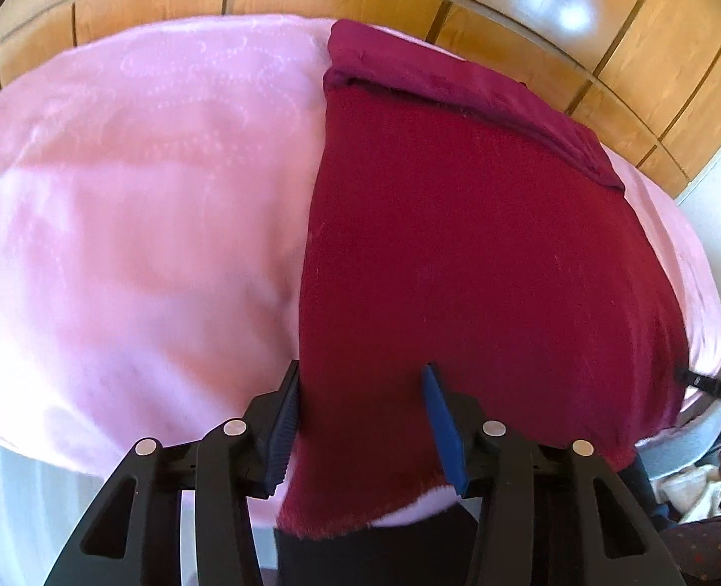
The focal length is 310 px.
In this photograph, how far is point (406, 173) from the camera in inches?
7.66

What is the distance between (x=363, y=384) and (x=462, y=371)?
5.0 centimetres

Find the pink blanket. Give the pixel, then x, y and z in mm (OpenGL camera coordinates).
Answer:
(139, 208), at (-128, 48, -141)

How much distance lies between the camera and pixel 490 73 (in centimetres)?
30.6

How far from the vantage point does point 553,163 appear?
0.27m

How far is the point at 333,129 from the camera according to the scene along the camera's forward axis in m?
0.20

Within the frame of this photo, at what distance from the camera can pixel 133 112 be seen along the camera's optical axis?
0.597 feet

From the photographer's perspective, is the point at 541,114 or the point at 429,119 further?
the point at 541,114

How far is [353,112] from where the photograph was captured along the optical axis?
21.8cm

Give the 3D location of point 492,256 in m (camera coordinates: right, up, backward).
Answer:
(0.083, 0.023, -0.181)

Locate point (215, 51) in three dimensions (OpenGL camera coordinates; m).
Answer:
(-0.180, 0.298, -0.264)

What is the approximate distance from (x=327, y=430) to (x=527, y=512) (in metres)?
0.08

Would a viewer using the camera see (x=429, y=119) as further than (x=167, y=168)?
Yes

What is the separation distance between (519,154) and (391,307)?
0.23 m

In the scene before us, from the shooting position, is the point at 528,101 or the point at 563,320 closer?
the point at 563,320

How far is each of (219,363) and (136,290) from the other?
5.6 cm

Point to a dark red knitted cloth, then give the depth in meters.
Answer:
[464,259], 0.172 meters

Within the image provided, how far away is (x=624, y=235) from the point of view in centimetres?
26.2

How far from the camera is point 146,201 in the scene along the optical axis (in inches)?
5.68
